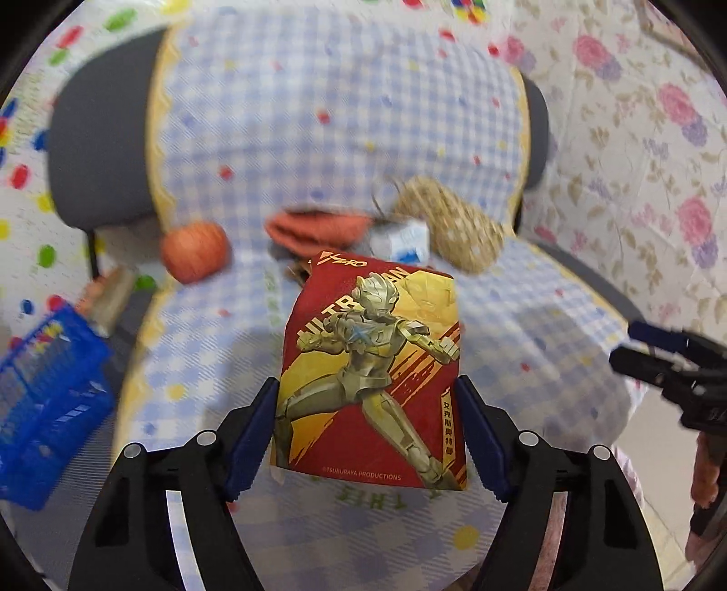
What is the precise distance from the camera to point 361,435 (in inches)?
3.69

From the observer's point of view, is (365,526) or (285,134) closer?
(365,526)

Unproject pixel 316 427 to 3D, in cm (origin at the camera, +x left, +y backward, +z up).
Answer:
(1.8, -9.6, -4.3)

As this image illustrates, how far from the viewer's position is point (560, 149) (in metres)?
0.497

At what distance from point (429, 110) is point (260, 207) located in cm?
26.4

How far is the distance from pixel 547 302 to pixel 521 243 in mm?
193

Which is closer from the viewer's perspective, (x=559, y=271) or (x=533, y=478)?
(x=533, y=478)

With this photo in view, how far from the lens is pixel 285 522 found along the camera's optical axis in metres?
0.109

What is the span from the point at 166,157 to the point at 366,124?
0.242 metres

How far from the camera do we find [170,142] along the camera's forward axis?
0.211 meters

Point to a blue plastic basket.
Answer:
[41, 400]

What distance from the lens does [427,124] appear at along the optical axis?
32.0cm

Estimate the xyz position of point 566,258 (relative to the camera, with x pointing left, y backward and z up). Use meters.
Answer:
(-0.364, -0.410, 0.093)

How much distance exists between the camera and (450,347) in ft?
0.393

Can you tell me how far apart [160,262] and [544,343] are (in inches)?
22.56

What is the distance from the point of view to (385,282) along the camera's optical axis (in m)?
0.139

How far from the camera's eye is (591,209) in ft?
1.604

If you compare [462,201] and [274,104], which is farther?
[462,201]

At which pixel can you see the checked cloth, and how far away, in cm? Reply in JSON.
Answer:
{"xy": [522, 328], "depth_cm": 24.4}
